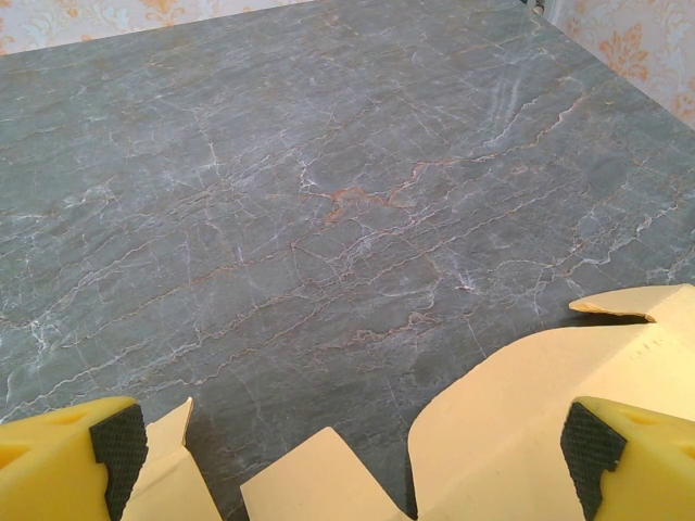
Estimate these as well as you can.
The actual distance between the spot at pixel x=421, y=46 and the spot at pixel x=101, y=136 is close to 9.4 in.
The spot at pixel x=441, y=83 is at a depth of 11.4 in.
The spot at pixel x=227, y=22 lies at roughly 14.6 in from the camera.
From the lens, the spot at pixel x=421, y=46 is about 12.8 in away.
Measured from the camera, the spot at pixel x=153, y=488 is 4.3 in away.
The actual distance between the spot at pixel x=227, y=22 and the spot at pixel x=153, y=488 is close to 14.9 in.
